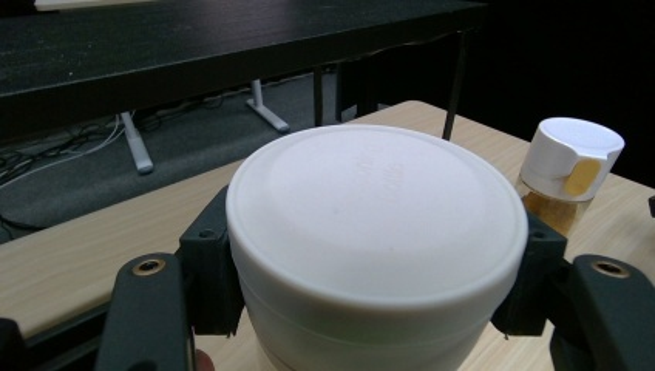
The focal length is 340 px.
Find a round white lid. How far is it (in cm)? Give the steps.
Pixel: (379, 224)
Endpoints: (227, 207), (524, 221)
Span in pixels = √((524 − 227)² + (221 − 207)²) = 297 px
Physical span ≈ 6.2 cm
Depth = focal length × physical span ÷ span in pixels = 340 × 6.2 ÷ 297 = 7.1 cm
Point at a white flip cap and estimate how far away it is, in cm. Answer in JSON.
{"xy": [572, 173], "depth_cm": 26.0}
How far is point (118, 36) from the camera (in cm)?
18.4
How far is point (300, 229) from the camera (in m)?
0.064
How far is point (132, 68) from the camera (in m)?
0.136
